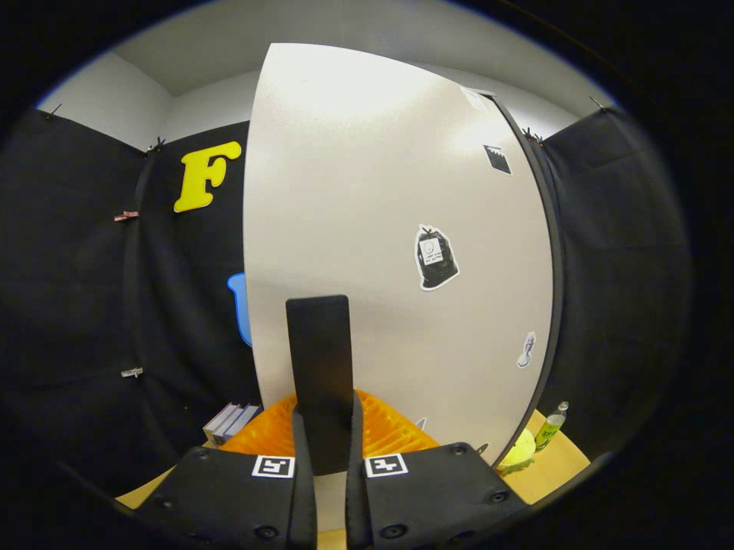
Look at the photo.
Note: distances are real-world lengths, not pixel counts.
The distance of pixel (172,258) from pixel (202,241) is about 14.1 centimetres.
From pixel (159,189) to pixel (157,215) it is 12.9 centimetres.
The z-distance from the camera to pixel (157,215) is 66.6 centimetres.
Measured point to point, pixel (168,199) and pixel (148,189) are 15.1 centimetres apart.
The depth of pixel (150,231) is 65.6 centimetres.
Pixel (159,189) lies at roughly 67.1 centimetres from the camera.
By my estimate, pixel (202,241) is 69.5 centimetres from the camera.
